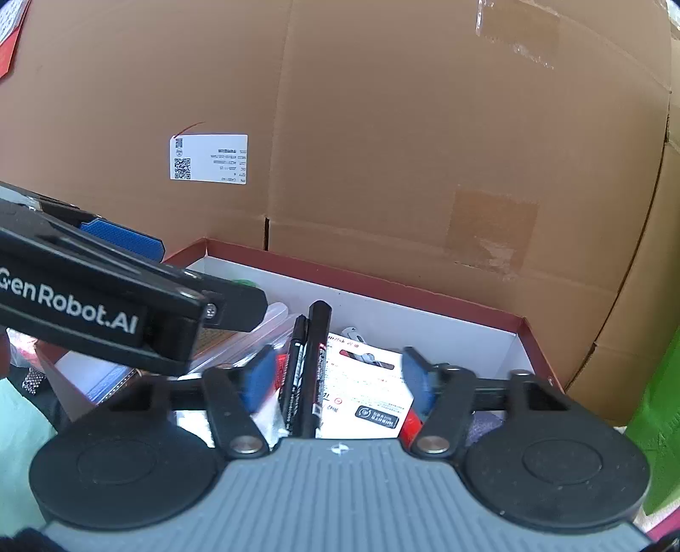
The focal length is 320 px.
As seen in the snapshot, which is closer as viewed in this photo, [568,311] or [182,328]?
[182,328]

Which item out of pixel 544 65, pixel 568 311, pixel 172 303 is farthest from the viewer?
pixel 568 311

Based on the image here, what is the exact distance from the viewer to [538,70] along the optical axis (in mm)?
157

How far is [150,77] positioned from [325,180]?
19.5cm

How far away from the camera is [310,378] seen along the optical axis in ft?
0.56

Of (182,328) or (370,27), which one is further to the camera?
(370,27)

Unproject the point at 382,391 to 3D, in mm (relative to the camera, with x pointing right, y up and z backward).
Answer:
(23, -64, -174)

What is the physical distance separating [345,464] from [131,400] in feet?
0.19

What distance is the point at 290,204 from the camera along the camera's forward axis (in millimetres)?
238

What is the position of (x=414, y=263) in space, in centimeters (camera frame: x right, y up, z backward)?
(5.6, 1.3, -24.4)

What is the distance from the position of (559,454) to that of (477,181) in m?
0.20

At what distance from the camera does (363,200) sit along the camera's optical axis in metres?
0.23

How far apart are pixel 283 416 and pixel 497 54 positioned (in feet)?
0.87

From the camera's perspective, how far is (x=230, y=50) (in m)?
0.19

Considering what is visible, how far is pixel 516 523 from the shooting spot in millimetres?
34

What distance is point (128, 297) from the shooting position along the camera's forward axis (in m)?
0.06

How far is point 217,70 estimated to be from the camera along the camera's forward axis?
0.638ft

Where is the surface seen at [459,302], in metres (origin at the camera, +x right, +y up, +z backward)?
(0.092, -0.017, -0.239)

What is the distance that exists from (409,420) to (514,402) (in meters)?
0.10

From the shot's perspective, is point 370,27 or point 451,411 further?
point 370,27

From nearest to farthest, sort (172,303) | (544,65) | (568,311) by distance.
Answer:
(172,303) → (544,65) → (568,311)

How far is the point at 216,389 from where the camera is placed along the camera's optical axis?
0.252 ft

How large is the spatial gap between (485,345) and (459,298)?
0.151ft
